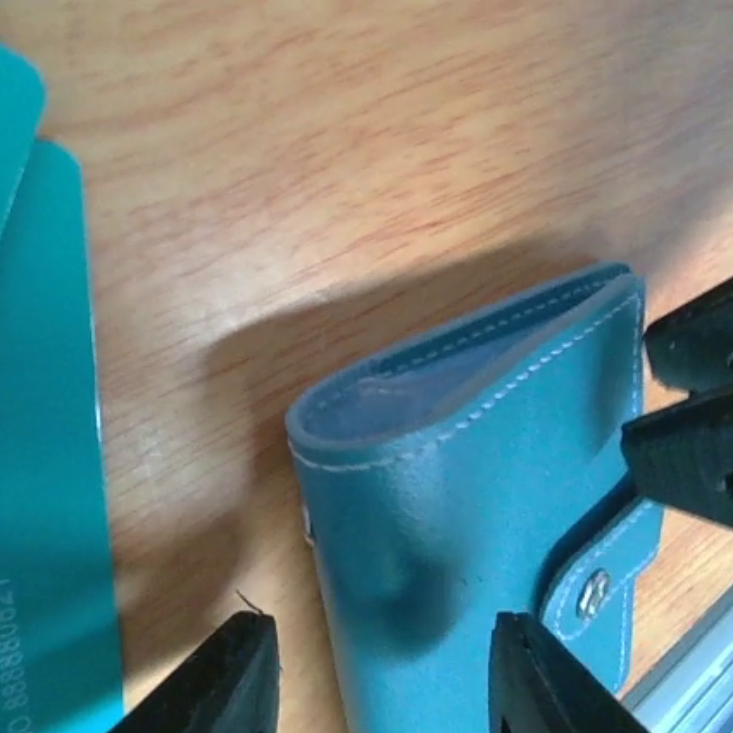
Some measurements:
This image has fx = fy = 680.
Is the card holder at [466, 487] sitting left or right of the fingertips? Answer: Right.
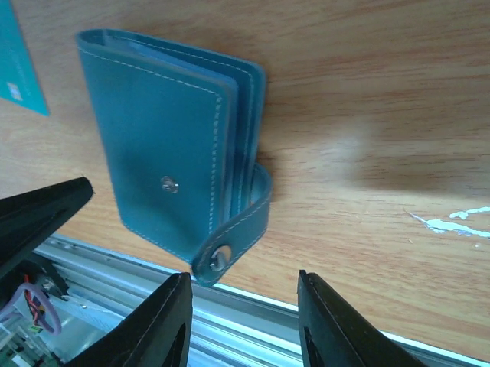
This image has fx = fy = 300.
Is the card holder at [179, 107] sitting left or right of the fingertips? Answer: Left.
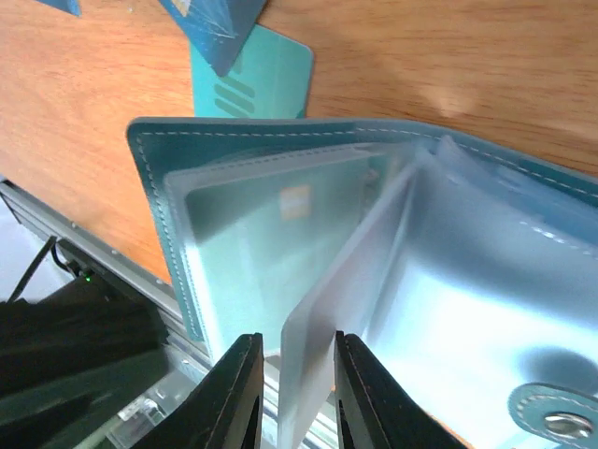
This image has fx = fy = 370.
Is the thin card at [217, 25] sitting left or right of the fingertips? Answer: Left.
